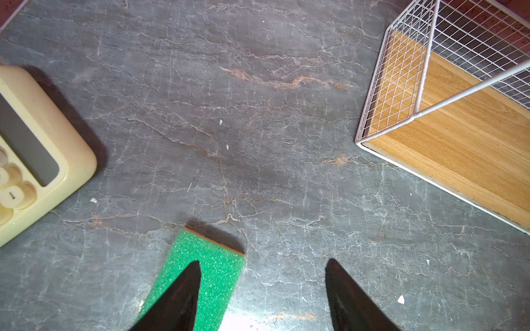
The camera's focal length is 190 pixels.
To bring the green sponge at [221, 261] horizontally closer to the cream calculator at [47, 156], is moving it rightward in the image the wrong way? yes
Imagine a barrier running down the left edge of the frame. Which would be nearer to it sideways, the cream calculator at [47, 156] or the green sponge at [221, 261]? the cream calculator
